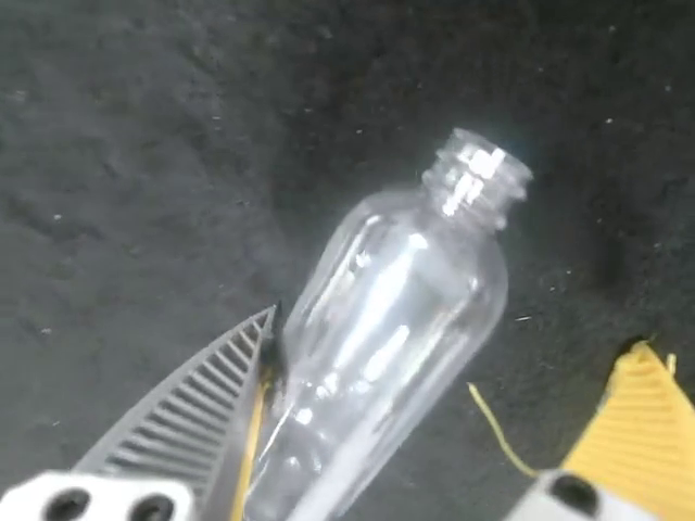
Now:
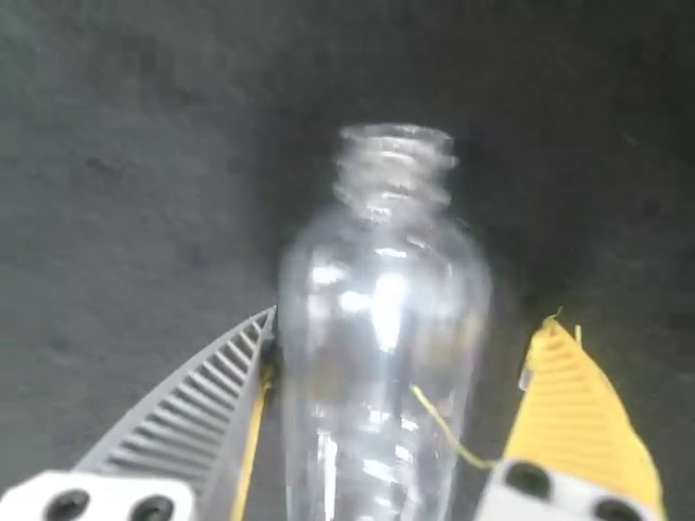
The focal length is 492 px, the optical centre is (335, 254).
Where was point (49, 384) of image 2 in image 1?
hidden
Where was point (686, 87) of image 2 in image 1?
out of view
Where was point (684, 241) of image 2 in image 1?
out of view
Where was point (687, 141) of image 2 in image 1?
out of view
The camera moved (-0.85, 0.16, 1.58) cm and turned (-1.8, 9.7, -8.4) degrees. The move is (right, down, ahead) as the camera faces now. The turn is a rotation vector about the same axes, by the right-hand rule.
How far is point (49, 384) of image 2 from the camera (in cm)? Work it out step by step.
Same point in image 1: hidden, so can't triangulate
Depth ≈ 16.1 cm
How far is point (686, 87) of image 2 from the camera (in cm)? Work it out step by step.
Same point in image 1: out of view, so can't triangulate
Depth ≈ 11.2 cm
